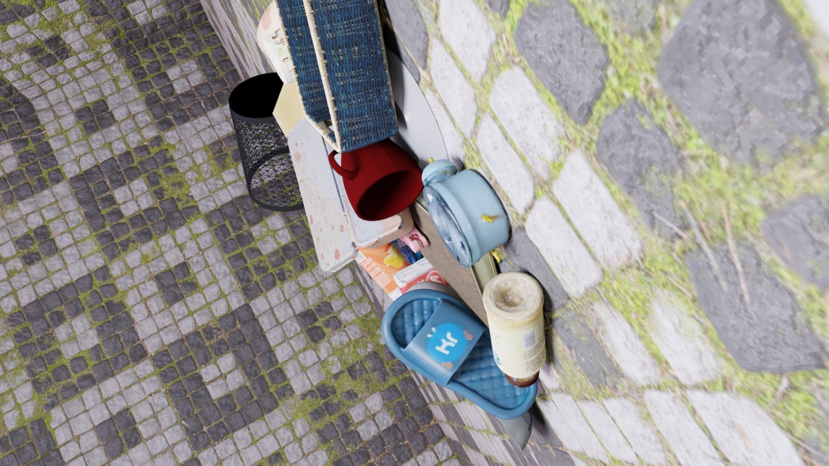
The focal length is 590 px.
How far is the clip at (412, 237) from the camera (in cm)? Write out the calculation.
Endpoints: (412, 227), (429, 244)
Actual size ≈ 3.1 cm
Size in the image = √((429 - 412)² + (244 - 227)²) = 24 px
Depth = focal length · actual size / size in the image = 590 · 3.1 / 24 = 76.2 cm
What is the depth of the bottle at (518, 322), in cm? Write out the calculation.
Endpoints: (508, 272), (529, 386)
Actual size ≈ 12.0 cm
Size in the image = √((529 - 508)² + (386 - 272)²) = 116 px
Depth = focal length · actual size / size in the image = 590 · 12.0 / 116 = 61.0 cm
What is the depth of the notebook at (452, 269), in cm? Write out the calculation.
Endpoints: (416, 201), (486, 323)
Actual size ≈ 17.9 cm
Size in the image = √((486 - 416)² + (323 - 201)²) = 141 px
Depth = focal length · actual size / size in the image = 590 · 17.9 / 141 = 74.9 cm
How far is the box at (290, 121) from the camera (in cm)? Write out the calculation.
Endpoints: (280, 90), (406, 234)
Actual size ≈ 28.3 cm
Size in the image = √((406 - 280)² + (234 - 90)²) = 191 px
Depth = focal length · actual size / size in the image = 590 · 28.3 / 191 = 87.4 cm
